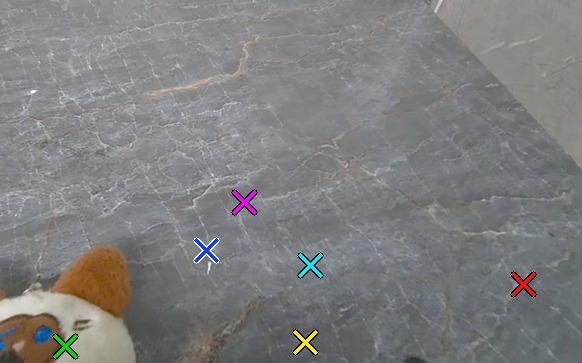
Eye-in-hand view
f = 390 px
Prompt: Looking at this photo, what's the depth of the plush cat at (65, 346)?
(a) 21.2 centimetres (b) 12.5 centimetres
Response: b

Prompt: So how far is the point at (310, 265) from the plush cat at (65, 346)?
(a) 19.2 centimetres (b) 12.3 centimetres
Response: b

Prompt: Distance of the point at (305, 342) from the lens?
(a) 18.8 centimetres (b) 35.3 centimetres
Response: a

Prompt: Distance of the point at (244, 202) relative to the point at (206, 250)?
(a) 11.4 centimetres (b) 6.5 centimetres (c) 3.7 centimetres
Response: c

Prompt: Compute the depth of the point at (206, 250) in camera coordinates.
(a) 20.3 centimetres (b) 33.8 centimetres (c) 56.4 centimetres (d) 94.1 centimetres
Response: a

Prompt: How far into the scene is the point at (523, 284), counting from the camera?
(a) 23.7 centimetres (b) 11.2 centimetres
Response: a

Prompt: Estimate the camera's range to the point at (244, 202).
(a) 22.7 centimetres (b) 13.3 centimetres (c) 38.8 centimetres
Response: a

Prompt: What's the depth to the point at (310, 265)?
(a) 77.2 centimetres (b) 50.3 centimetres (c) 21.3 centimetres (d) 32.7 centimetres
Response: c

